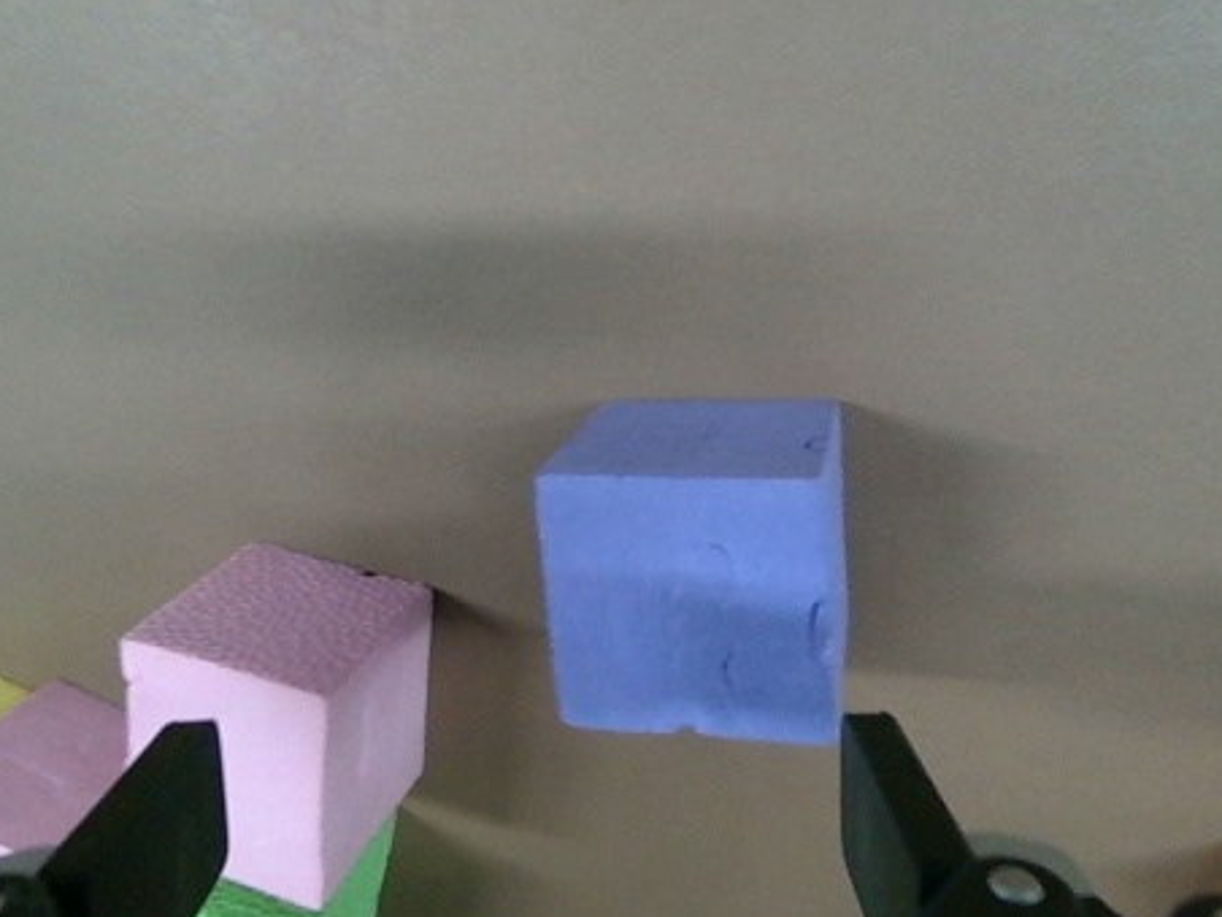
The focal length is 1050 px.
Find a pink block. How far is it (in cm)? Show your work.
Location: (287, 647)
Edges: (227, 875), (310, 559)
Size in pixels = √((310 - 227)² + (875 - 559)²) = 327 px
True size ≈ 8.2 cm
Depth = focal length × true size / size in pixels = 1050 × 8.2 / 327 = 26.3 cm
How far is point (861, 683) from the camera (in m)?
0.27
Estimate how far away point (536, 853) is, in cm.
30.9
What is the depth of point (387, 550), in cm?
30.0
